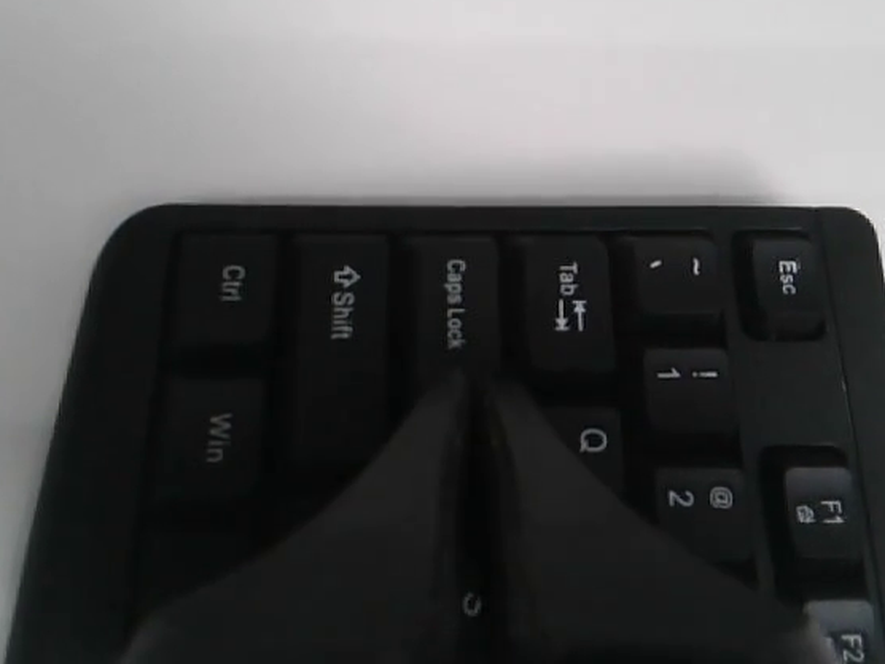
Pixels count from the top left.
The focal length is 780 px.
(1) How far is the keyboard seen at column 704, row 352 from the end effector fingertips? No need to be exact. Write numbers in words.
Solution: four centimetres
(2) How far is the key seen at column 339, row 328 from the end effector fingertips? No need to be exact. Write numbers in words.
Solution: three centimetres
